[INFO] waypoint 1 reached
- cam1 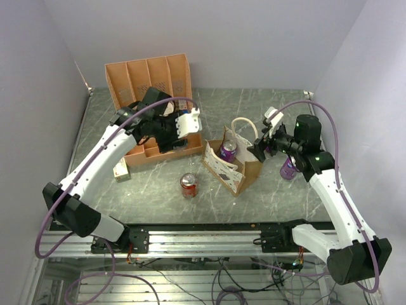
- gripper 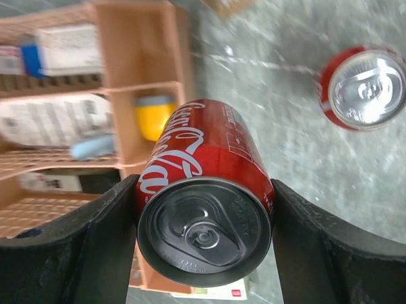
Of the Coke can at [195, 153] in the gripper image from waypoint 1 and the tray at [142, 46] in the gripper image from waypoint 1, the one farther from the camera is the tray.
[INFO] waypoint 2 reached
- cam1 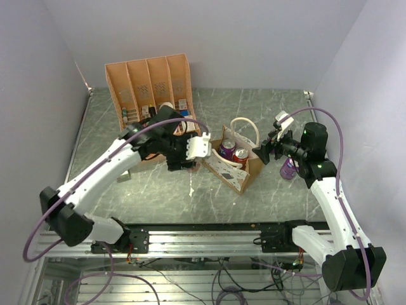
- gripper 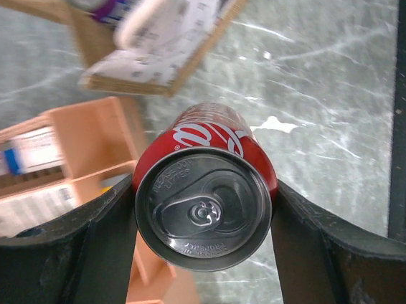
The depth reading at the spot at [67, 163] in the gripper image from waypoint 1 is 33.3 cm.
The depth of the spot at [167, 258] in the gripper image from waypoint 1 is 11.9 cm.
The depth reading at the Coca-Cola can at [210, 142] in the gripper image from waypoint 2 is 10.9 cm.
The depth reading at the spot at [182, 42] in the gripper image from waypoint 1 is 31.1 cm.
